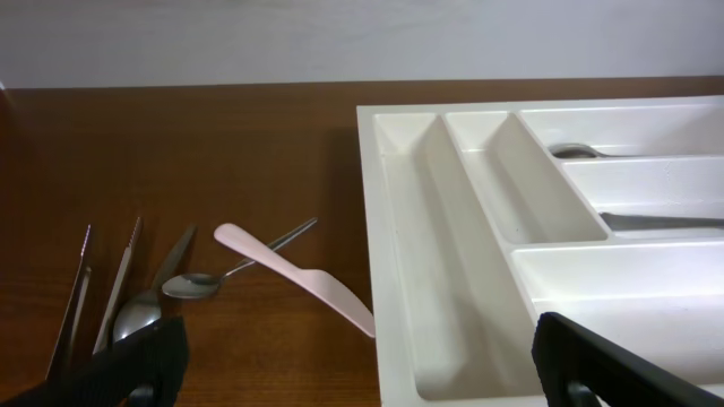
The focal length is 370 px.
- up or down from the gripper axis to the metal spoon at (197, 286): down
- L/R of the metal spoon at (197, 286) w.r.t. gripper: left
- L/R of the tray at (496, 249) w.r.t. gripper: right
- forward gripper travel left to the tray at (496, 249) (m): 0.149
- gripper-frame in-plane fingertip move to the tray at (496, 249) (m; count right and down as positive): 0.095, 0.071
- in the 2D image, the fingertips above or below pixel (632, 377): above
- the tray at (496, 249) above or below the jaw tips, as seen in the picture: above
